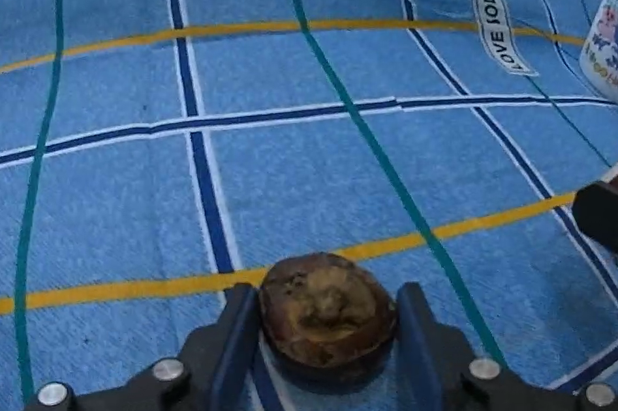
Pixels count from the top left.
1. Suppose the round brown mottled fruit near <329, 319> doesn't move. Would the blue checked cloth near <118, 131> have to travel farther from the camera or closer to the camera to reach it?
Closer
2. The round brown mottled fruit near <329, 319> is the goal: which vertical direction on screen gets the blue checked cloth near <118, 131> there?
Down
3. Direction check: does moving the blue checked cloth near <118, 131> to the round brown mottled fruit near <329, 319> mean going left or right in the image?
Right
